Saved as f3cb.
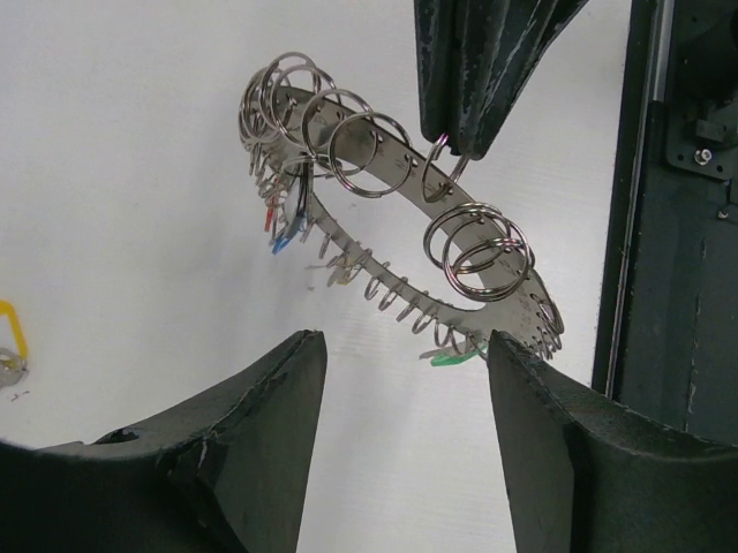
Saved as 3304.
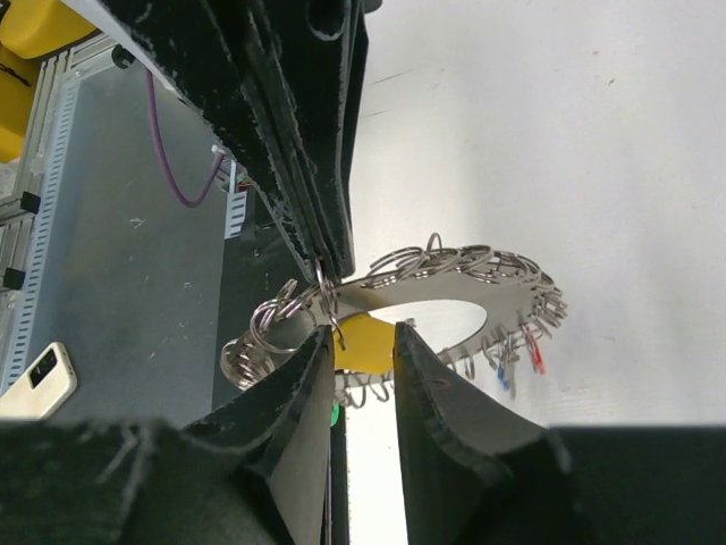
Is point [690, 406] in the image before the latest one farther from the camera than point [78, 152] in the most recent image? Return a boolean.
false
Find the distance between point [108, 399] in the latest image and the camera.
about 58.2 cm
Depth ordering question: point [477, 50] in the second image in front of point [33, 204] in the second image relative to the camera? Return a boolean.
true
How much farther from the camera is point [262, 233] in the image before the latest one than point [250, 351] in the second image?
19.8 cm
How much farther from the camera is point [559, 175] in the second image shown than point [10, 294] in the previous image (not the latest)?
6.3 cm
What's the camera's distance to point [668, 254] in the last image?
about 37.1 cm
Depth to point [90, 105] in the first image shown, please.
about 38.6 cm
